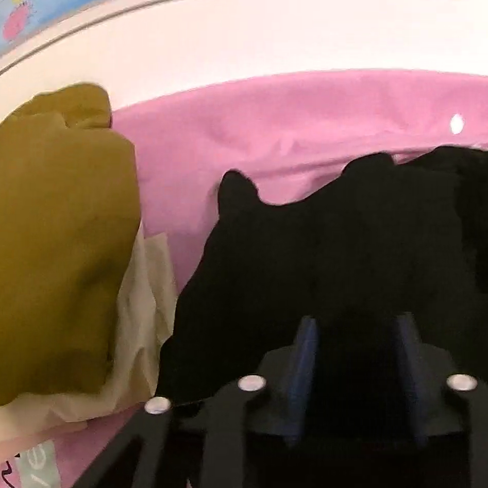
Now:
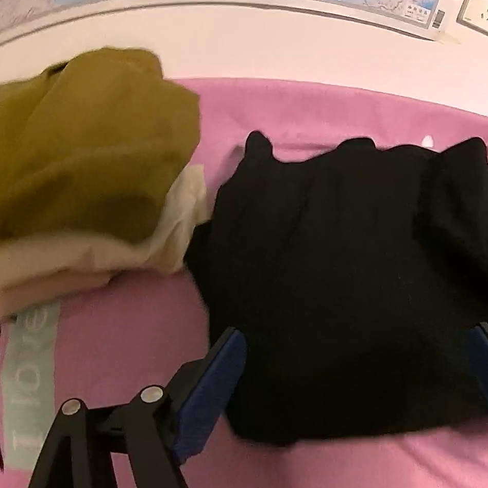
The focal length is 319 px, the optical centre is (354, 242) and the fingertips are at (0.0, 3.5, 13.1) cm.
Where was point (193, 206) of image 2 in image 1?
[154, 314]
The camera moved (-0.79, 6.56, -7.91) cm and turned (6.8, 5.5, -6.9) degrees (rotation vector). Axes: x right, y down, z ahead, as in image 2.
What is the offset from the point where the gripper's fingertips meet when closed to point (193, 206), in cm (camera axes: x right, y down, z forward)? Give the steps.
In image 1: (154, 314)
Lens distortion: too large to triangulate
Depth: about 20.1 cm
Right of the camera: about -11.2 cm
Down from the camera: about -2.5 cm
From the fingertips = (right, down, depth) - fingertips = (-11.2, -2.5, 20.1) - (0.0, 3.5, 13.1) = (-11.2, -6.0, 7.0) cm
Is that point where the fingertips would close? no
